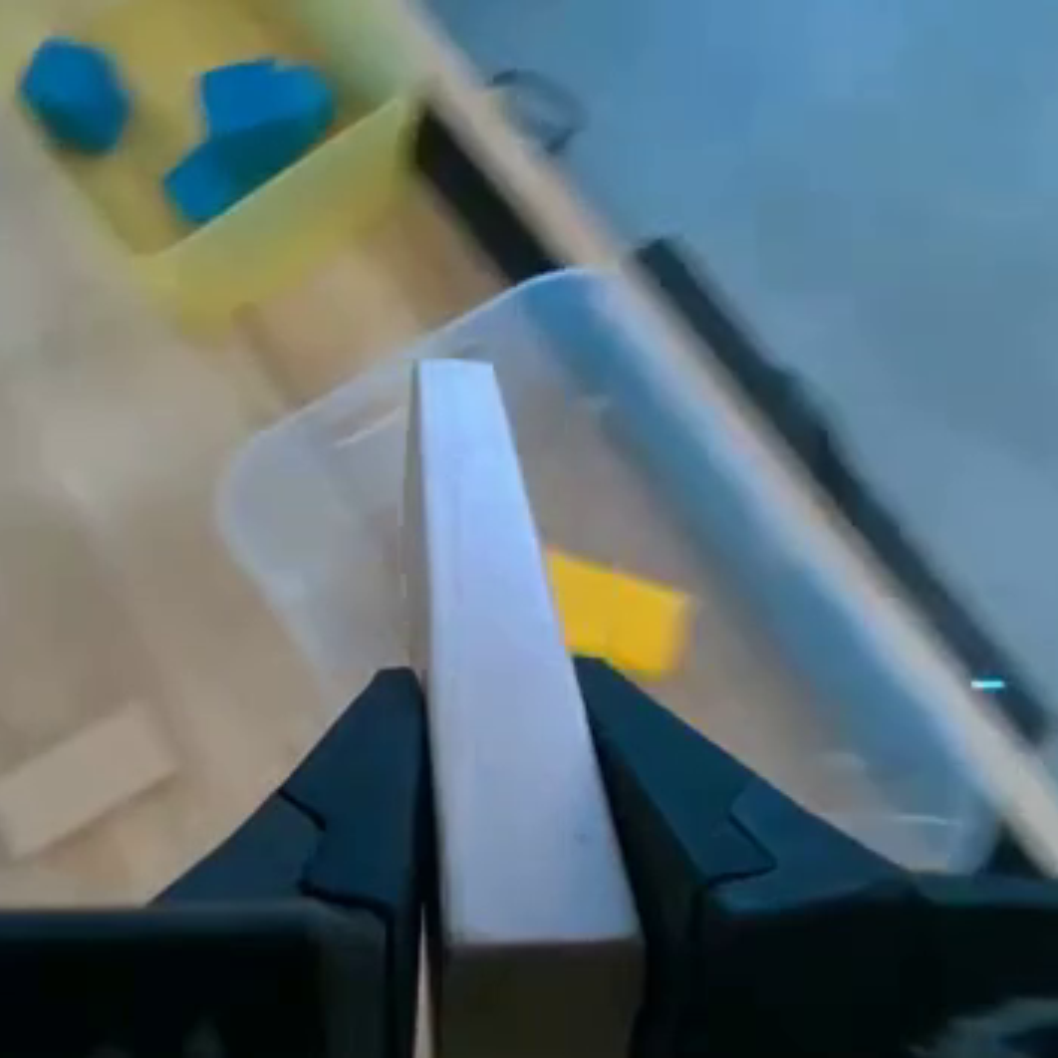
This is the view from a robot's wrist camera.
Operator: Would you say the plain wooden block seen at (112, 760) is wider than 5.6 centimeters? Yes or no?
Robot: No
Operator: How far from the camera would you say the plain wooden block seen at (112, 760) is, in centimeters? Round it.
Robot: Roughly 33 centimeters
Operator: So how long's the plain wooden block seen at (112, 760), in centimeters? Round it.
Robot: Roughly 6 centimeters
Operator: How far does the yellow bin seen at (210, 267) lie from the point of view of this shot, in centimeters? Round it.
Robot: Roughly 35 centimeters
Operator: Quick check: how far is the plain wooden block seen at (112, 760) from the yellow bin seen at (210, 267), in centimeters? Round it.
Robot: Roughly 18 centimeters
